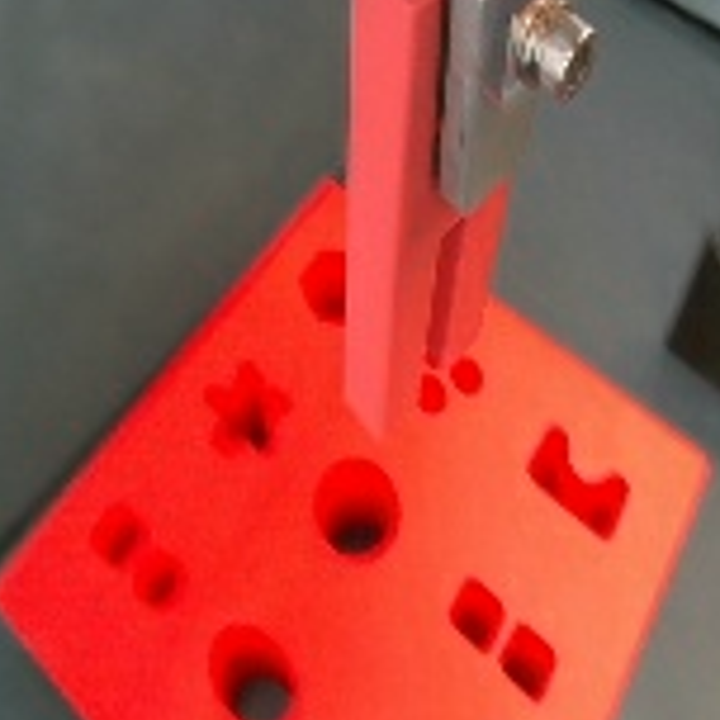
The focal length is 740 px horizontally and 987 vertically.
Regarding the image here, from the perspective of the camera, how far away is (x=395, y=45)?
4.68 inches

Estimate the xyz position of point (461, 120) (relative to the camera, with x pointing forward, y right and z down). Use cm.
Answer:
(12.3, 1.7, -3.0)

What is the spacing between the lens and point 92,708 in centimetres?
30.5

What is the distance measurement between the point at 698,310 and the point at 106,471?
0.311 m

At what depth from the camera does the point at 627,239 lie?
46.7cm

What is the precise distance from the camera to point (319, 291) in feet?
1.340

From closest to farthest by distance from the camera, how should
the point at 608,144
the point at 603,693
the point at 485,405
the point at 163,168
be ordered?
1. the point at 603,693
2. the point at 485,405
3. the point at 163,168
4. the point at 608,144

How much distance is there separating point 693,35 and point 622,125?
107 mm

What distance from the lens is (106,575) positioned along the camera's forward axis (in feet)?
1.075

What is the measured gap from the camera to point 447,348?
20.1 cm

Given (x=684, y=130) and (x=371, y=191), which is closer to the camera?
(x=371, y=191)

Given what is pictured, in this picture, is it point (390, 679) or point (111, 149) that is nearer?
point (390, 679)

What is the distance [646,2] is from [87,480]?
1.614 ft

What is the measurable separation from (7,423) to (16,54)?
141 millimetres

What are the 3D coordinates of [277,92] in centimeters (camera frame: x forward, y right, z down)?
(45.5, -5.1, -12.5)

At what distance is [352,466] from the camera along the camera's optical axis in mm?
351

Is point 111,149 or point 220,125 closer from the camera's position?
point 111,149

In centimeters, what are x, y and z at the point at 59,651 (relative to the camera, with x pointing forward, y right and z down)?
(31.5, -12.3, 8.9)

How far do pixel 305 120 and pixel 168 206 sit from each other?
99mm

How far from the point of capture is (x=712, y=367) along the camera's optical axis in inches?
16.20

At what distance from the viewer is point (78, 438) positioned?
40.3cm

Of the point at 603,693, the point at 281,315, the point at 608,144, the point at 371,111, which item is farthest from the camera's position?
the point at 608,144

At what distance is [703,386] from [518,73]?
356 millimetres
